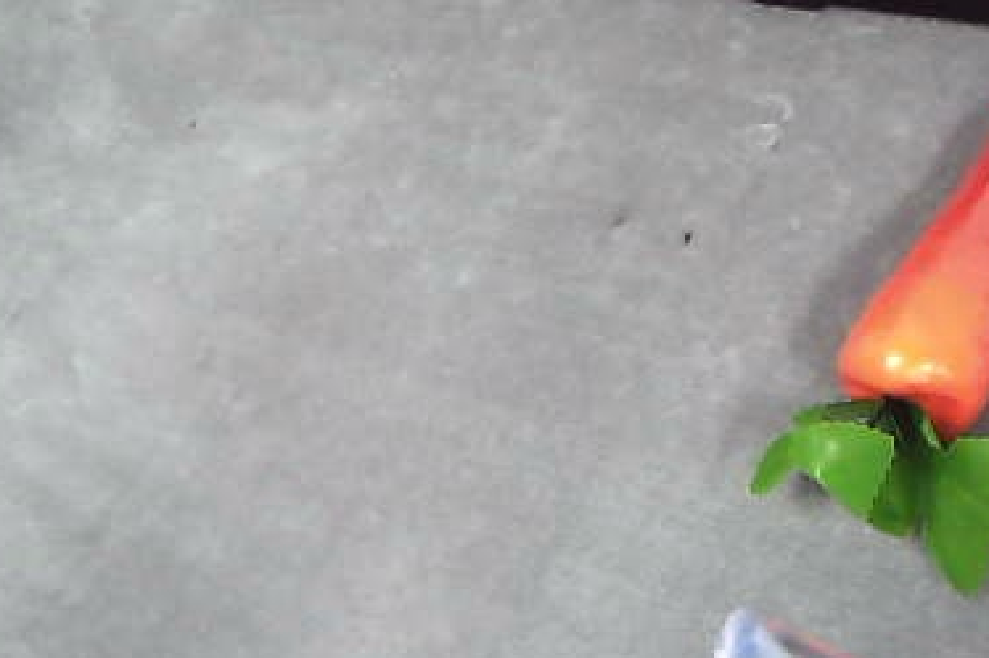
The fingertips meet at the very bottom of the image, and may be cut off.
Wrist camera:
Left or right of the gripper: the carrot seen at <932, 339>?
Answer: right
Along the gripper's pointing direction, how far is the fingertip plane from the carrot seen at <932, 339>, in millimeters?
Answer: 184 millimeters
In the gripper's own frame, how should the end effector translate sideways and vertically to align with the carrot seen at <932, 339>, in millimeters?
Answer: 160 millimeters right; 22 millimeters down
